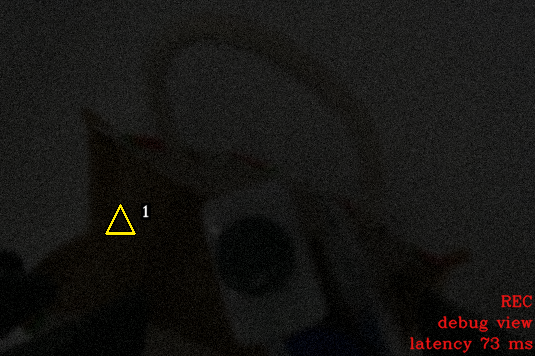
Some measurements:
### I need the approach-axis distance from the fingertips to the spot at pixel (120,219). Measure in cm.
14.1

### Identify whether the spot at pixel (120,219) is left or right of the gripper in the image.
left

